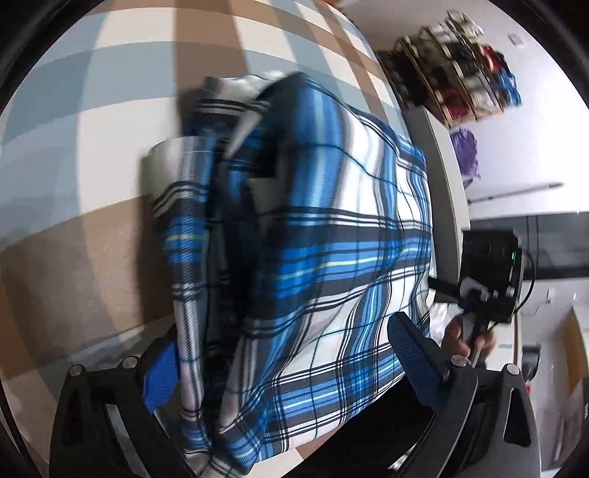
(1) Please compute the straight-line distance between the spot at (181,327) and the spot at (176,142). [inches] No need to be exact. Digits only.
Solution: 3
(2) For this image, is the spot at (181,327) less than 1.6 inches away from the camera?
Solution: no
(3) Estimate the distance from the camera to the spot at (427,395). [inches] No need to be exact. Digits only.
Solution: 2
